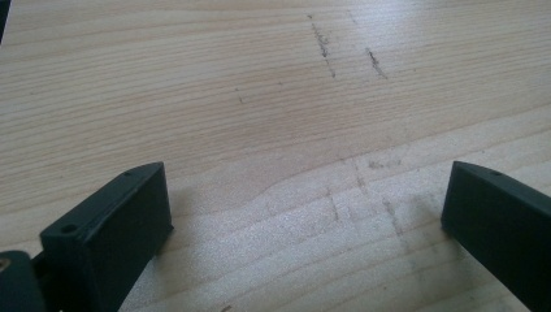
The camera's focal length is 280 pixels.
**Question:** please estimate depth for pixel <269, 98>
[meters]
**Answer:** Depth: 0.12 meters.

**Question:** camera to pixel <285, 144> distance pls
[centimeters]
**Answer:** I'd estimate 11 centimeters.

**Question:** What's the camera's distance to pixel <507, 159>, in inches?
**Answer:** Pixel <507, 159> sits about 4 inches away.

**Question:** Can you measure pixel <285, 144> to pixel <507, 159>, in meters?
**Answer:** Estimated: 0.09 meters.

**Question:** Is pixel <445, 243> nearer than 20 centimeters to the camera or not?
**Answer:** yep

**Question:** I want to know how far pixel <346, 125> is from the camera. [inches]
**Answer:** 5 inches.

